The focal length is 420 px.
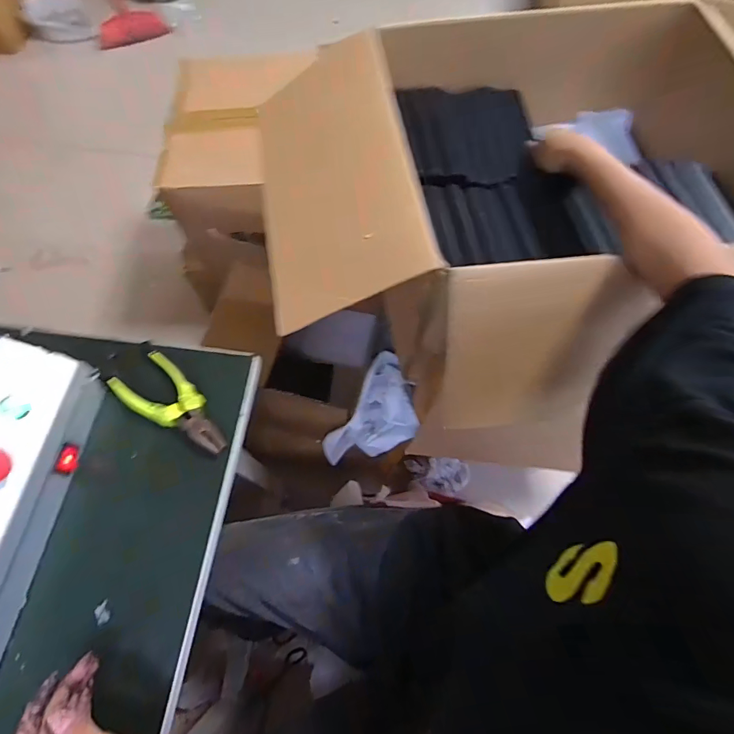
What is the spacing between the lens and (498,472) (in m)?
1.050

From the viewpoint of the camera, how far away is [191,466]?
43.4 centimetres

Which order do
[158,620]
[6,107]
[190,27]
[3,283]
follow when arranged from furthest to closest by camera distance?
[190,27] > [6,107] > [3,283] > [158,620]

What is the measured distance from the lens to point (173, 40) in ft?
7.043

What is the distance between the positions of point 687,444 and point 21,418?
48.1 centimetres

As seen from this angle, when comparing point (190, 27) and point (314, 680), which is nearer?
point (314, 680)

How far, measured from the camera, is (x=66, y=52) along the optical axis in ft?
6.429

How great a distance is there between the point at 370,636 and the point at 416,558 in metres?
0.110

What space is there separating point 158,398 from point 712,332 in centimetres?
49.2

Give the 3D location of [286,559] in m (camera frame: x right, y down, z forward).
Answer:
(-0.101, 0.242, 0.532)

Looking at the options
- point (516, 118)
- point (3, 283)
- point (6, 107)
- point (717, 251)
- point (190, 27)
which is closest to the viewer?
point (717, 251)

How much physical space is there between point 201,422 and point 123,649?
213mm

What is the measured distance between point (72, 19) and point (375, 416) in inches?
95.91

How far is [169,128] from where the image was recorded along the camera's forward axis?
2.989 feet

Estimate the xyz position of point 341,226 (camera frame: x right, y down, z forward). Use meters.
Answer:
(-0.027, -0.152, 0.458)

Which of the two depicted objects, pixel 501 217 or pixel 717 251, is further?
pixel 501 217

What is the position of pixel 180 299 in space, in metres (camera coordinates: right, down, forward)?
(-0.689, -0.249, 1.568)

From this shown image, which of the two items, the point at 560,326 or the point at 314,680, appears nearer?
the point at 560,326

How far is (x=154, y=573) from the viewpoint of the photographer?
0.411 m

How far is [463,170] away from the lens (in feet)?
1.856

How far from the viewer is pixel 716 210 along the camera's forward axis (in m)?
0.496

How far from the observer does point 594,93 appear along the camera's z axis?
0.756 meters

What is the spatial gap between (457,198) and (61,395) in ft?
1.542
